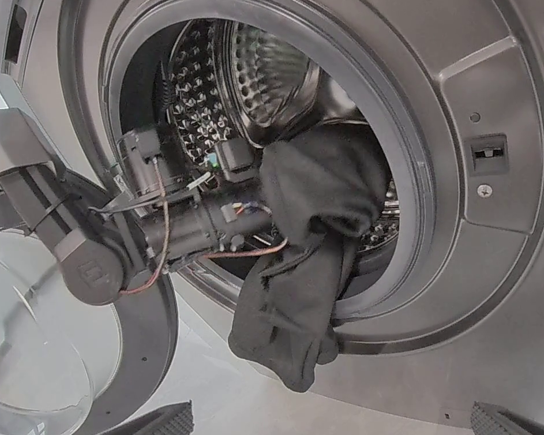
Tell me: pixel x=496, y=135 or pixel x=184, y=15, which is nearer the camera? Answer: pixel x=496, y=135
Need depth of pixel x=501, y=170 from the camera. Give it in centimetres. Leave out the unit. Answer: 12.7
How far does the camera sit from pixel x=297, y=37, in centimetres? Leave out the unit. Answer: 14.5
Camera distance of pixel x=294, y=294, in centimetres? Leave out the unit. Answer: 30.1
What's the distance from my viewpoint to pixel x=469, y=214, in centimetres? Leave out the unit. Answer: 15.4
